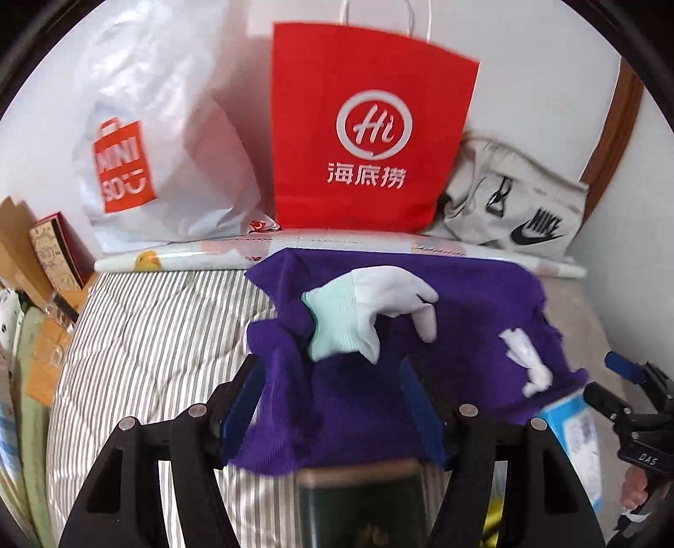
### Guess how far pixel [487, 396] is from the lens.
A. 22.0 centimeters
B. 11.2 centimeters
A. 22.0 centimeters

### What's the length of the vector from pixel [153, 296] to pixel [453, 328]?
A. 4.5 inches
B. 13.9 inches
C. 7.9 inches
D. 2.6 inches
B. 13.9 inches

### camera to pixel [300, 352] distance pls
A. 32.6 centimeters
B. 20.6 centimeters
B. 20.6 centimeters

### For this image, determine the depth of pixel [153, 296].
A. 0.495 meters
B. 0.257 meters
B. 0.257 meters

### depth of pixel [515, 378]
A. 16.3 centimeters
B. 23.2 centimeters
B. 23.2 centimeters

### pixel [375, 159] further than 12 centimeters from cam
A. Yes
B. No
A. Yes

